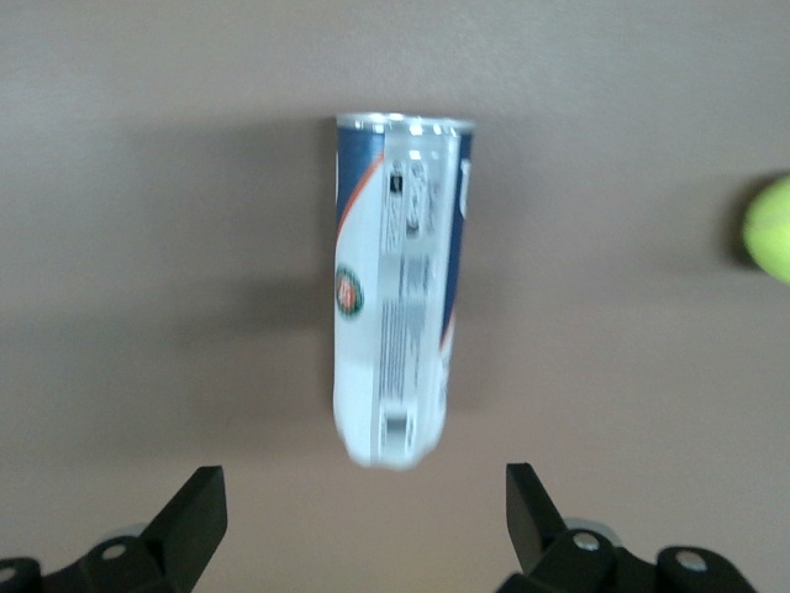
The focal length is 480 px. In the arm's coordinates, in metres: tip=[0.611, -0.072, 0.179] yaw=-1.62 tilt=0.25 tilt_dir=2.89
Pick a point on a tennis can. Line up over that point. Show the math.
Tennis can: pixel (398, 290)
Where the gripper would land: (385, 338)
Error right in the picture ≈ 0.008 m
Error up in the picture ≈ 0.027 m
Picture right, in the arm's axes = (cos(yaw), sin(yaw)) = (cos(-1.62), sin(-1.62)) = (-0.049, -0.999)
Picture up, in the arm's axes = (-sin(yaw), cos(yaw)) = (0.999, -0.049)
Move = error right × picture right + error up × picture up = 0.008 × (-0.049, -0.999) + 0.027 × (0.999, -0.049) = (0.027, -0.009) m
New position = tip + move = (0.611, -0.072) + (0.027, -0.009) = (0.638, -0.081) m
Distance to move = √(0.027² + (-0.009)²) = 0.028 m
Lined up before the move (within 0.02 m)? 0.028 ≥ 0.02, so no
